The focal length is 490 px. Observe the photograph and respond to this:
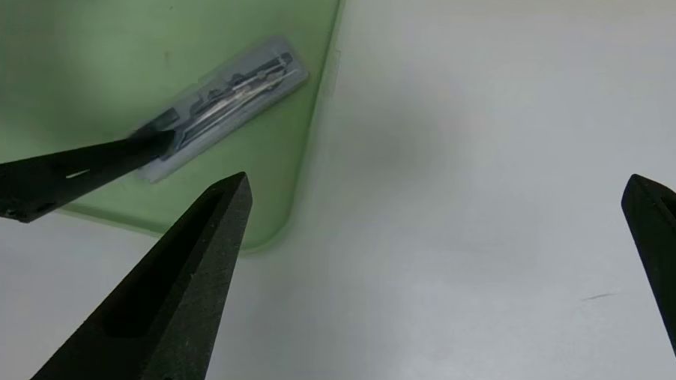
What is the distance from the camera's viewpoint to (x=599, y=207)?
0.971 feet

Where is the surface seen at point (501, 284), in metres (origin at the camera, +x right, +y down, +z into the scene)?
(0.104, 0.060, 0.297)

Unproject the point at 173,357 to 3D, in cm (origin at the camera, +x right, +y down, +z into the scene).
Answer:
(-2.5, 2.6, 7.8)

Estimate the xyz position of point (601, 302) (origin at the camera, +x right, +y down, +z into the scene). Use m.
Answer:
(0.168, 0.071, 0.289)

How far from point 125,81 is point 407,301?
0.758ft

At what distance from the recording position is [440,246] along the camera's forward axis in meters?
0.304

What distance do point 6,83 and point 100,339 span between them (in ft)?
1.100

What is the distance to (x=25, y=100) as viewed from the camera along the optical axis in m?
0.341

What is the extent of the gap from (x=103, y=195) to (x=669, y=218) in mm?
320

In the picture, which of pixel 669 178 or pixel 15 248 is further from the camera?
pixel 15 248

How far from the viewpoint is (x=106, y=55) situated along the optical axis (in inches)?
13.32

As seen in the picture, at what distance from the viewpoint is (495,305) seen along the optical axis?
296 mm

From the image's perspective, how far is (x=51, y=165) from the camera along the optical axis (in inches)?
8.33

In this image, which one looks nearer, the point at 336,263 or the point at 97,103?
the point at 336,263

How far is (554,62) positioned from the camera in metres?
0.310

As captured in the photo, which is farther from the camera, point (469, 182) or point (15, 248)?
point (15, 248)

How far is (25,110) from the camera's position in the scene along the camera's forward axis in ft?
1.115

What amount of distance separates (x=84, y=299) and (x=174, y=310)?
284mm

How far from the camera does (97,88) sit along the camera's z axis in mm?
337

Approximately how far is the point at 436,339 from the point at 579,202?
127mm

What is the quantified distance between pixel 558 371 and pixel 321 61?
249 millimetres
